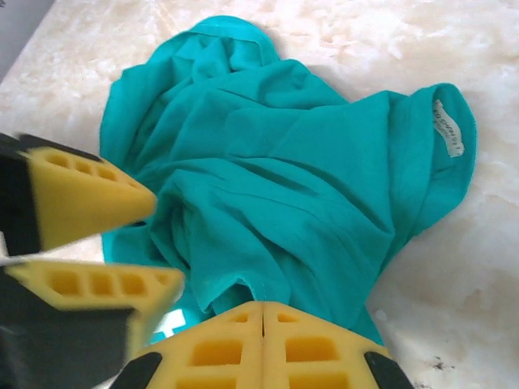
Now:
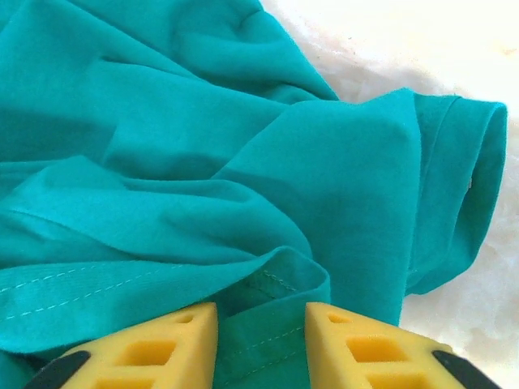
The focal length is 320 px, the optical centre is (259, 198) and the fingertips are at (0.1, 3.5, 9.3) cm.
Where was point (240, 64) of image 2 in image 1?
[295, 100]
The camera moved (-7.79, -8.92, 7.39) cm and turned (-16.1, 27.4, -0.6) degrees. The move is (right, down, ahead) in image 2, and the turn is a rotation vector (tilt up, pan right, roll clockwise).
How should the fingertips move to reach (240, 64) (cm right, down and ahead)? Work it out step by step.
In image 1: (295, 100)
Lens distortion: small
Without the rotation = (295, 100) rotated by (16.1, -27.4, 0.6) degrees = (130, -24)
Parallax in x = 130 - 240 = -110 px
Pixels from centre = 130 - 259 = -129 px
Depth = (focal length * move right - pixels from centre * move ahead) / parallax = (320 * (-7.79) - (-129) * 7.39) / (-110) = (-2492.8 - (-953.31)) / (-110) = -1539.49 / (-110) = 14.0 cm
Right of the camera = (x - centre x) * depth / focal length = (240 - 259) * 14.0 / 320 = -0.8 cm
Down from the camera = (y - centre y) * depth / focal length = (64 - 198) * 14.0 / 320 = -5.9 cm
From the fingertips = (right, down, depth) - fingertips = (-0.8, -5.9, 14.0) - (0.1, 3.5, 9.3) = (-0.9, -9.4, 4.7) cm
Would the fingertips close on that exact spot? no
